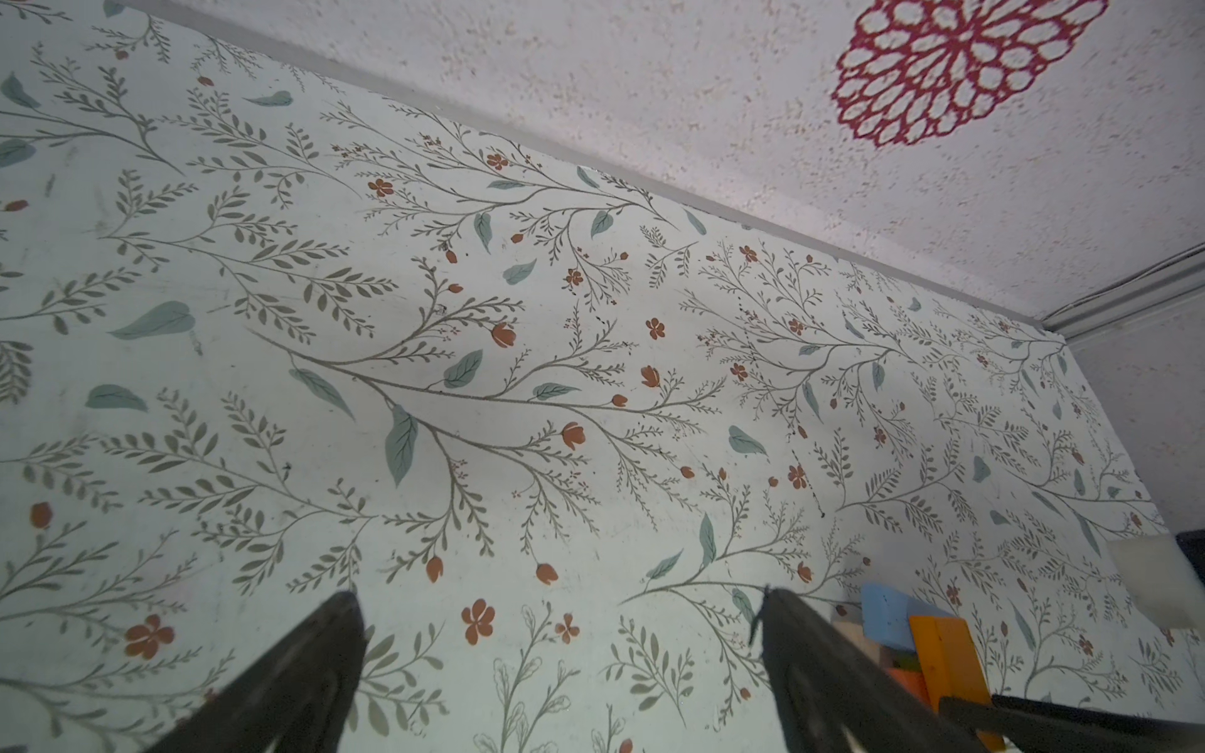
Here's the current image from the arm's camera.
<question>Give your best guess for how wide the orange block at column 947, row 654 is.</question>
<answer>3.2 centimeters.</answer>
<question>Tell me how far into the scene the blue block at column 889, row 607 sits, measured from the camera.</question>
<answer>25.1 centimeters.</answer>
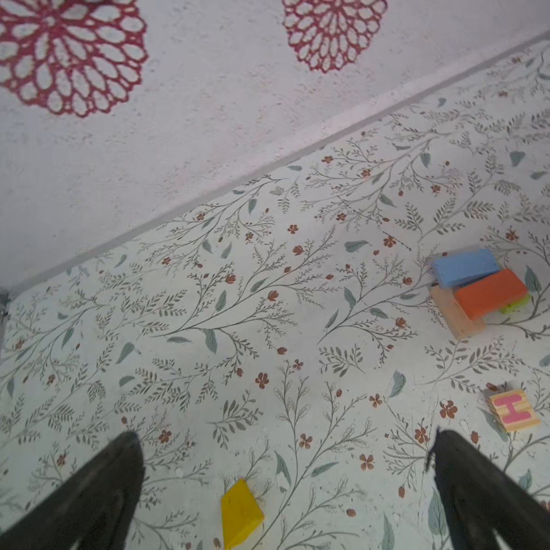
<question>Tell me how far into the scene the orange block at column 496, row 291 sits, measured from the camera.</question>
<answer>32.2 centimeters.</answer>
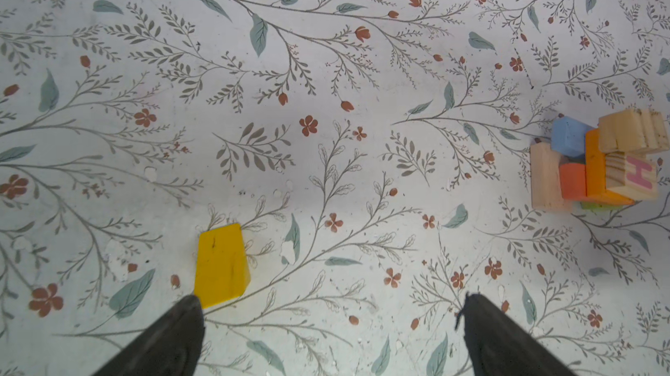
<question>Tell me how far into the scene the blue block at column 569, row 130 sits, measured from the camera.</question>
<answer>25.5 centimeters.</answer>
